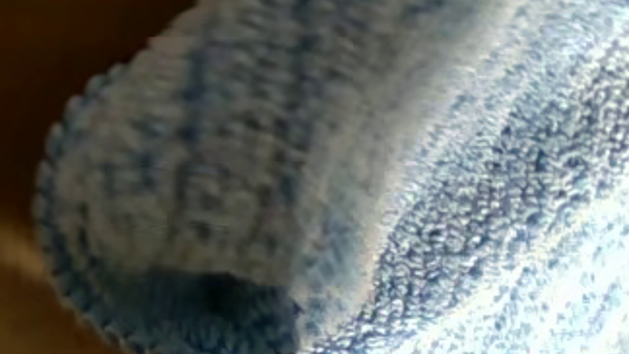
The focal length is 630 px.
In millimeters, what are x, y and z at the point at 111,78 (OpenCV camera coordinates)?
(-23, -11, 67)

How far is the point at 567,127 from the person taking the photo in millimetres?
123

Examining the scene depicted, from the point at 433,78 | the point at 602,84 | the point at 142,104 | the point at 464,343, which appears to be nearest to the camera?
the point at 142,104

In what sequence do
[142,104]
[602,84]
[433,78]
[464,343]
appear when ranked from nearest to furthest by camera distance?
1. [142,104]
2. [433,78]
3. [602,84]
4. [464,343]

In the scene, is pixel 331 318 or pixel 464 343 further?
pixel 464 343

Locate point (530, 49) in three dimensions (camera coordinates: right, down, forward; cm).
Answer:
(3.4, -2.0, 10.4)

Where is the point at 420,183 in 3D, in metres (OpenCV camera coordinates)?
(0.017, 0.001, 0.105)

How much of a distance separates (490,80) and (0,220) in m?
0.074

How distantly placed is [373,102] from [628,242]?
111 millimetres

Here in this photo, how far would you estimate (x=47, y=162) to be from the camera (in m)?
0.067

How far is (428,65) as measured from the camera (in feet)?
0.300

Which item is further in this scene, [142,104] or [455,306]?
[455,306]

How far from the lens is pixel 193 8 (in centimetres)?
6.9

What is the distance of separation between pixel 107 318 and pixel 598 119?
0.099 m

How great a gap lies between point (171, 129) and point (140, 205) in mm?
10

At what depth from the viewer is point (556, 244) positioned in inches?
5.72

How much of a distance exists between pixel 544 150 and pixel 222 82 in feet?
0.239

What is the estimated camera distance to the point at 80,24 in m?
0.063

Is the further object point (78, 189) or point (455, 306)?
point (455, 306)

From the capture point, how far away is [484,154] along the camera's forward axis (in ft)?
0.368

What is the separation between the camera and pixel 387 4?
0.268ft

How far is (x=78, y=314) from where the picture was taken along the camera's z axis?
0.077 m

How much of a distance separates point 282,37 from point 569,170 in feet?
0.260
